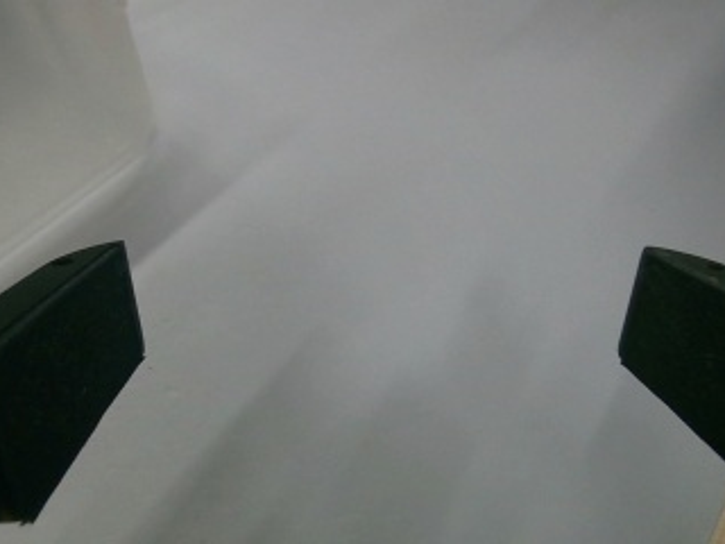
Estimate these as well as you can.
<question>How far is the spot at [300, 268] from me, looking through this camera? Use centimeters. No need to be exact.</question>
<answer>That's 15cm.</answer>
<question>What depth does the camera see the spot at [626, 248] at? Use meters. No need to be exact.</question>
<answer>Approximately 0.16m.</answer>
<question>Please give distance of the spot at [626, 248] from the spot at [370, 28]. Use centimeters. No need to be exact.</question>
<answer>Straight line: 15cm.</answer>
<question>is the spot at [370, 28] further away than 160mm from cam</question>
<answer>yes</answer>
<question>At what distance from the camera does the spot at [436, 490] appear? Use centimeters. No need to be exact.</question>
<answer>Estimated at 12cm.</answer>
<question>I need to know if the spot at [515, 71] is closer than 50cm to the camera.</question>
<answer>yes</answer>
